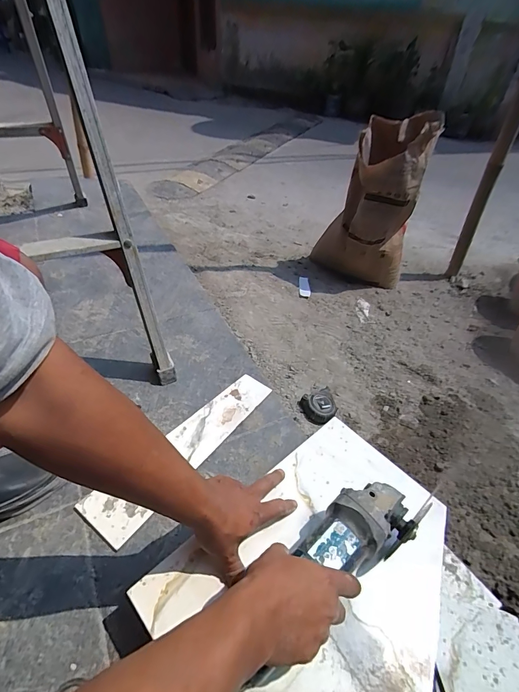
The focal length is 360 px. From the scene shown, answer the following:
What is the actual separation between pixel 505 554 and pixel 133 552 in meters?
0.605

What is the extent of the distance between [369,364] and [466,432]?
0.284 meters

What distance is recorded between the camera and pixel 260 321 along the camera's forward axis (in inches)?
40.45

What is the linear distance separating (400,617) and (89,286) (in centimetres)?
102.4

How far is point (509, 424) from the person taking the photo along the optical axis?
87.3 cm

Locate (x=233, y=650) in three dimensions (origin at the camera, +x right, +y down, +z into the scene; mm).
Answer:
(-20, 228, 271)

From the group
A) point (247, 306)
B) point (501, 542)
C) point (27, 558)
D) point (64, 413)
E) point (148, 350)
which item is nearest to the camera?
point (64, 413)

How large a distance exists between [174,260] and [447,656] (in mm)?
1126

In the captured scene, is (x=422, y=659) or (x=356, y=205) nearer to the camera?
(x=422, y=659)

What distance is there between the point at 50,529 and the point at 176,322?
52.6 cm

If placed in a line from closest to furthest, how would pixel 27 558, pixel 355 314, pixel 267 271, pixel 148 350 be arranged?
pixel 27 558 < pixel 148 350 < pixel 355 314 < pixel 267 271

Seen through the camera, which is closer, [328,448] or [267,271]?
[328,448]

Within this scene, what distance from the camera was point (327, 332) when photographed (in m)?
1.063

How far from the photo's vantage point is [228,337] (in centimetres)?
91.3

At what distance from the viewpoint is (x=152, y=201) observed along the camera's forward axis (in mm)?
2143

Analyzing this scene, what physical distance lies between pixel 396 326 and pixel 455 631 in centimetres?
87.4

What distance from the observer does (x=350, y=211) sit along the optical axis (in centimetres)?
119.8

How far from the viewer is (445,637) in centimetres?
45.6

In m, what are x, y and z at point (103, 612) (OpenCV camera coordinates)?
(-0.208, 0.354, 0.481)

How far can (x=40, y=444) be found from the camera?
0.278 m

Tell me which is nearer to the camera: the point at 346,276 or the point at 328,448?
the point at 328,448

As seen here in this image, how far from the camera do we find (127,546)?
0.542 metres

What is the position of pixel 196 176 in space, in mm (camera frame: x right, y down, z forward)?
(-419, -1128, 2399)
